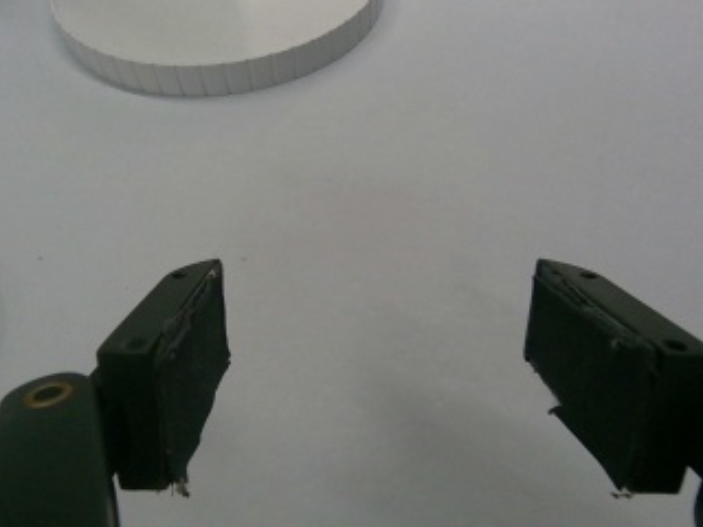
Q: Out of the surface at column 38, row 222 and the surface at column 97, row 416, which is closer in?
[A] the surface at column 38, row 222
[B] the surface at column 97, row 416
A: [B]
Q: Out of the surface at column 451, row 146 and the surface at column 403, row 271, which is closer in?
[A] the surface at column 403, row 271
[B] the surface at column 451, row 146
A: [A]
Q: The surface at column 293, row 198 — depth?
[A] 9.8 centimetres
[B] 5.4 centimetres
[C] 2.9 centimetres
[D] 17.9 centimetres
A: [D]
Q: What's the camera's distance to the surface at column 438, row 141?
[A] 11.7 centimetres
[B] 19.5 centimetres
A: [B]
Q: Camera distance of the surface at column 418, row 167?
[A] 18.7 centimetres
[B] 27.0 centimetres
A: [A]
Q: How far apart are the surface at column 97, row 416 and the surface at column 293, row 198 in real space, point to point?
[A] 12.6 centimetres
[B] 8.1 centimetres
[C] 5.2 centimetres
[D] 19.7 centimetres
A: [A]
